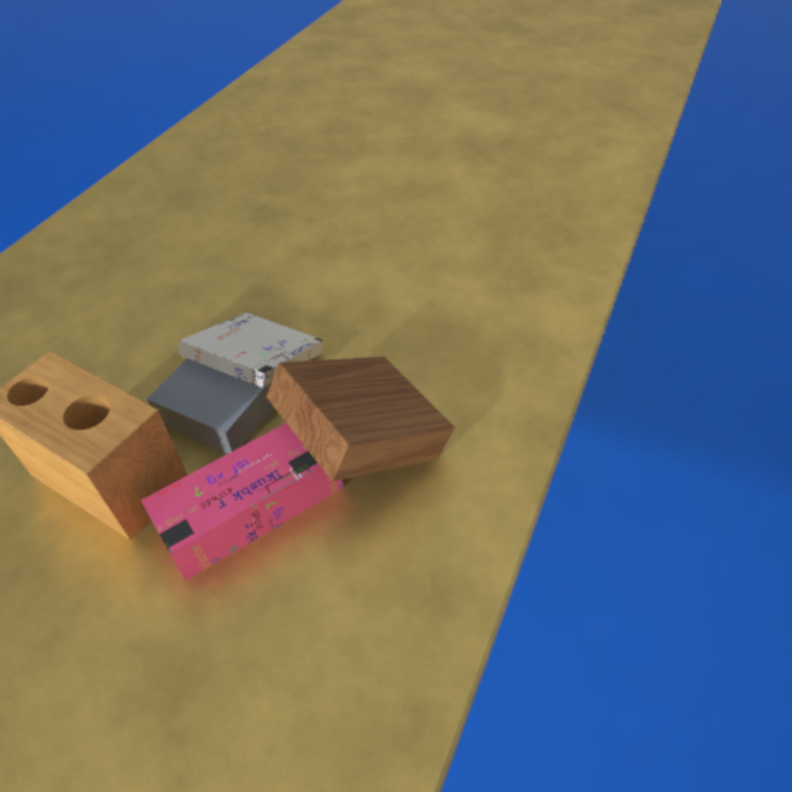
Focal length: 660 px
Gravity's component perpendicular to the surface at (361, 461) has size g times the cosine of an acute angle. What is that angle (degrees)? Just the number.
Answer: 90
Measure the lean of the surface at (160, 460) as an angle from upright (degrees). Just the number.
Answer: 0
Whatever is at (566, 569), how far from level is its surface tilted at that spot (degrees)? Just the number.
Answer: 0
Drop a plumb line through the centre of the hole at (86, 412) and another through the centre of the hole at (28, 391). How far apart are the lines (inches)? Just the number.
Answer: 1.7
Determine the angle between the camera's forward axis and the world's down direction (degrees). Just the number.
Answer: 41
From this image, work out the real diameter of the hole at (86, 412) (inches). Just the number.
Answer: 1.0
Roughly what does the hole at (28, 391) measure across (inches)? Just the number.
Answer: 0.9
